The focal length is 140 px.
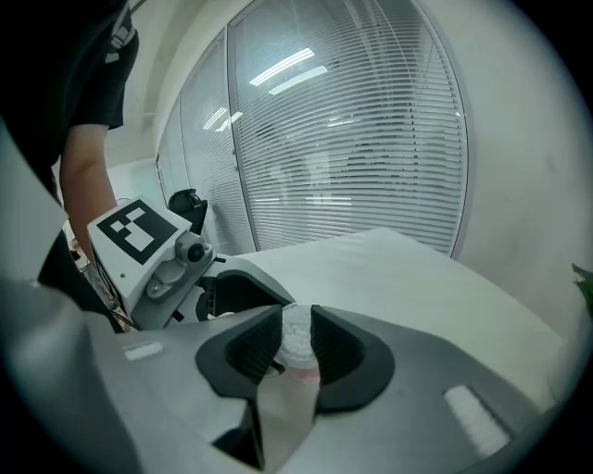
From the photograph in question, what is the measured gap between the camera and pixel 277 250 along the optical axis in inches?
15.11

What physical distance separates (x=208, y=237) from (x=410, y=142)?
6.906ft

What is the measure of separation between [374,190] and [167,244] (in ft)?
2.000

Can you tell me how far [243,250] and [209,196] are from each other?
0.659 m

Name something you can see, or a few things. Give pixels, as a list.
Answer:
- clear lid [296, 327]

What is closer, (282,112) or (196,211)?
(282,112)

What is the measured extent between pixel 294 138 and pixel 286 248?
0.534 metres

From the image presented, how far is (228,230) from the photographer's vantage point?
127.4 cm

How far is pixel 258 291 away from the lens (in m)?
0.147

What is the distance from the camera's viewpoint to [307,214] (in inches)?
28.35

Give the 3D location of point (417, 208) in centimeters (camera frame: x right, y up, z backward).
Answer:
(45.5, 10.4, -42.8)

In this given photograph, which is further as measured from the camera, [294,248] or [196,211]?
[196,211]

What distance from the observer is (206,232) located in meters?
1.709

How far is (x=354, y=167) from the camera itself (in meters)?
0.504

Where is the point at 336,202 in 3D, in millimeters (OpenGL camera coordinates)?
(179, 152, -605)

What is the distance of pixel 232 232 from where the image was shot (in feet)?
4.052

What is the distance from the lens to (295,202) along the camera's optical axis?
2.405 ft

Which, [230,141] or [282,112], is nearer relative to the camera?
[282,112]
